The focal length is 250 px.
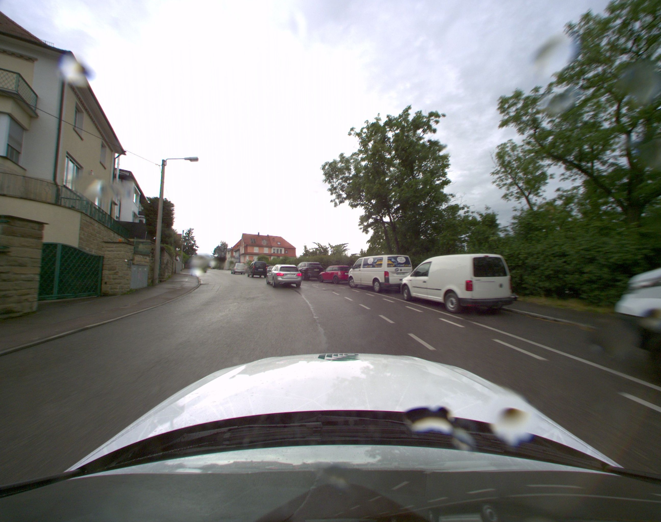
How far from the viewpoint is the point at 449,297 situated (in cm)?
775

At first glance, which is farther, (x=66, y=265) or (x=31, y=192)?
(x=31, y=192)

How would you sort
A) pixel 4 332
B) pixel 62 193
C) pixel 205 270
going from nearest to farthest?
pixel 4 332
pixel 62 193
pixel 205 270

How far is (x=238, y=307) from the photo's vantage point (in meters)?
9.13

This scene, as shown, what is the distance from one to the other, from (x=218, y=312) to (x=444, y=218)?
14.8 metres

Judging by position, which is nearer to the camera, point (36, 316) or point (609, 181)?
point (36, 316)

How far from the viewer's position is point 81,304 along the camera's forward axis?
9057mm

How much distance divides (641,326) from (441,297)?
4.87m

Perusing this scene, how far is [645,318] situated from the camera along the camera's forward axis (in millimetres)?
3110

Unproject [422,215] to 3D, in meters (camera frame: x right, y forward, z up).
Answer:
(5.59, 15.89, 2.80)

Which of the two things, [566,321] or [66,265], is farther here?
[66,265]

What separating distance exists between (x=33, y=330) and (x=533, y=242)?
1592 centimetres

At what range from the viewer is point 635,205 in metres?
13.2

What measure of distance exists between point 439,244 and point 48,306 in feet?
62.0

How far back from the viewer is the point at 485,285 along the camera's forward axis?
7.11 meters

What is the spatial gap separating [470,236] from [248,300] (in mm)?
11761

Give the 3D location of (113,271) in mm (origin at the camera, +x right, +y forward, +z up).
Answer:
(-10224, 11408, -524)

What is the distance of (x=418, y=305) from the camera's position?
9.16m

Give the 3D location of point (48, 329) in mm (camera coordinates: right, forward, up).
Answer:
(-6971, 6018, -1683)

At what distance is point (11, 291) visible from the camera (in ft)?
22.4

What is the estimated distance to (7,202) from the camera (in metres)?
10.5

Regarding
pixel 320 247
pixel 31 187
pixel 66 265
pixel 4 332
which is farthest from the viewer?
pixel 320 247

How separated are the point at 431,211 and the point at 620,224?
803cm
